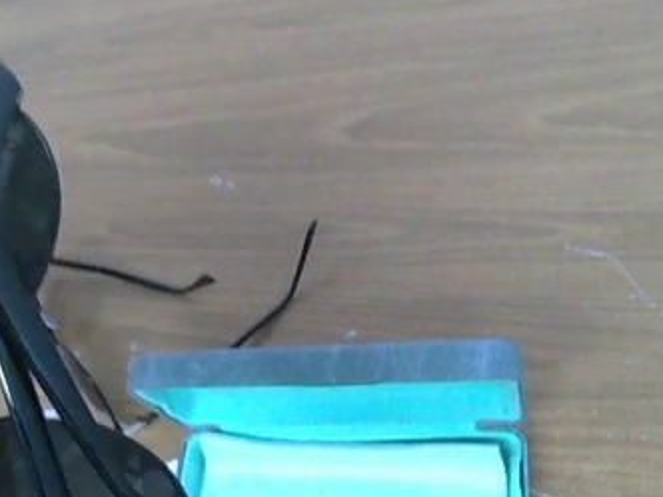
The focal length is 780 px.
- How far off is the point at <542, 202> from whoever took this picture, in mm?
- 412mm
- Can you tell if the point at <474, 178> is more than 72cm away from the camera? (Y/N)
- N
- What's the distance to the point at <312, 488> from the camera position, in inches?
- 14.2in
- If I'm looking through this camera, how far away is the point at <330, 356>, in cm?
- 30.4cm
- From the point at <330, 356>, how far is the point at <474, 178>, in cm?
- 16.6cm
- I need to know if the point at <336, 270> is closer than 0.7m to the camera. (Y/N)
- Y
